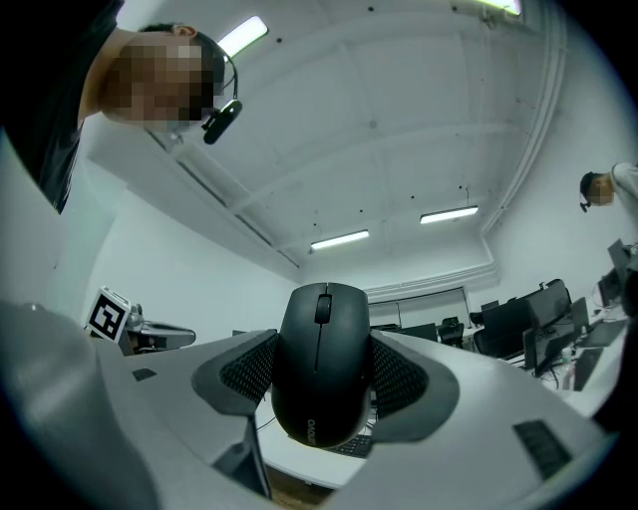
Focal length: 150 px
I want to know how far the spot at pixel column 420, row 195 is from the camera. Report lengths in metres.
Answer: 2.555
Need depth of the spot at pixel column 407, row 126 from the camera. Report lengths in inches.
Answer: 59.7
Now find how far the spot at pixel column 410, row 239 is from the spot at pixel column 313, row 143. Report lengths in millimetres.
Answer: 3276
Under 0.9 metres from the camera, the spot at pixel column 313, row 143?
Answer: no
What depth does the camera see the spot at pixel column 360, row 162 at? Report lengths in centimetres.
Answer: 212.3
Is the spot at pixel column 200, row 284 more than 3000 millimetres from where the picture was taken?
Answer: no
